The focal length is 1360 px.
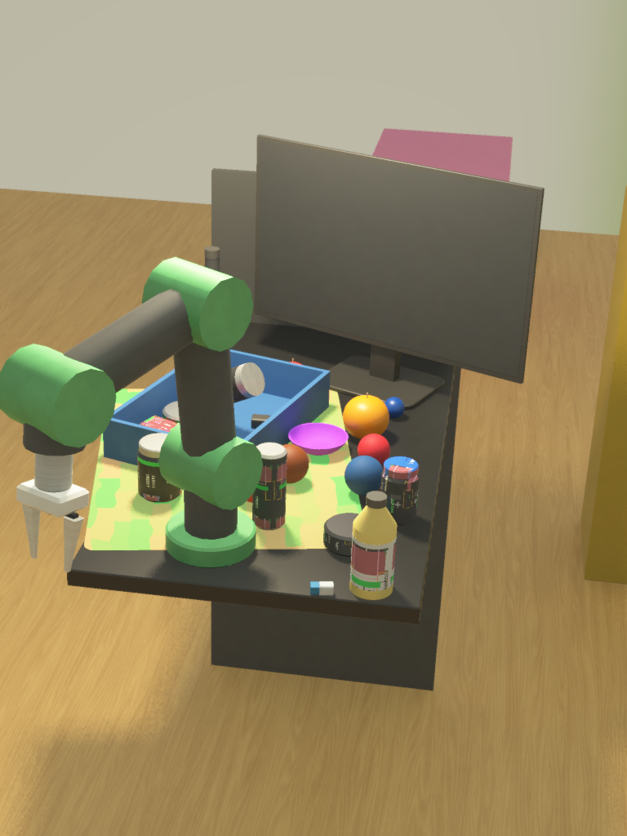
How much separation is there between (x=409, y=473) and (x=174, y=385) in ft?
1.92

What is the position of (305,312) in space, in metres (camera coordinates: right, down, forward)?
(-0.016, -0.212, 2.737)

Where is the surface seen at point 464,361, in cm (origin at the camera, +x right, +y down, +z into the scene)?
(28.5, -10.7, 257.8)

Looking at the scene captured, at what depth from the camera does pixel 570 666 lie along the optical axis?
3434mm

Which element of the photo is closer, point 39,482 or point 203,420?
point 39,482

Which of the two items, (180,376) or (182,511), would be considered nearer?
(180,376)

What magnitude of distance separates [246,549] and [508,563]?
75.60 inches

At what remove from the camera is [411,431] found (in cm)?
251.7

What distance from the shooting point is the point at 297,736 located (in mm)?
3151

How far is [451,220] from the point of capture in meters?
2.49

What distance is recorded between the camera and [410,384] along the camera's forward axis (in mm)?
2687

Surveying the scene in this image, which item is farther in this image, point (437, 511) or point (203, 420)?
point (437, 511)

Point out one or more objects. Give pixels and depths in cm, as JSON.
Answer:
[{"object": "ball", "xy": [394, 406], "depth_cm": 254.1}, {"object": "monitor", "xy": [396, 263], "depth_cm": 258.2}]

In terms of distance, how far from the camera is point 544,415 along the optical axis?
4775 mm

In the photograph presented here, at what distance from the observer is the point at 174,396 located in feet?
8.39

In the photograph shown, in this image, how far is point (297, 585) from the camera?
2.03 m

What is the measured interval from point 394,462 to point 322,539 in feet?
0.56

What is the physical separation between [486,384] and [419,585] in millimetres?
3021
